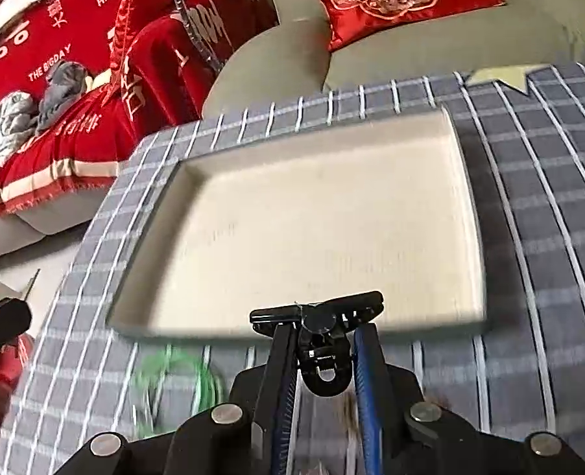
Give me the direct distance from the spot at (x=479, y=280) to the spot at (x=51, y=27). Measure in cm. The vector from the spot at (x=479, y=280) to the spot at (x=51, y=27) has a length of 190.6 cm.
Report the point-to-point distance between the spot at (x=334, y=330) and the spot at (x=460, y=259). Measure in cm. Measured in 3D, the distance from the spot at (x=334, y=330) to the spot at (x=460, y=259) is 17.9 cm.
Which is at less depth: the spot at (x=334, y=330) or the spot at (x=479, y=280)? Of the spot at (x=334, y=330) and the spot at (x=479, y=280), the shallower in depth is the spot at (x=334, y=330).
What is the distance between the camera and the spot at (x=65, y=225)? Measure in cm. From where the picture was taken, the spot at (x=65, y=225) is about 138.0 cm away.
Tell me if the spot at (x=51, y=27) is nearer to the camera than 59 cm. no
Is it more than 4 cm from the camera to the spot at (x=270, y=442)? yes
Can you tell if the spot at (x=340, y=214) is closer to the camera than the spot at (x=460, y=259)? no
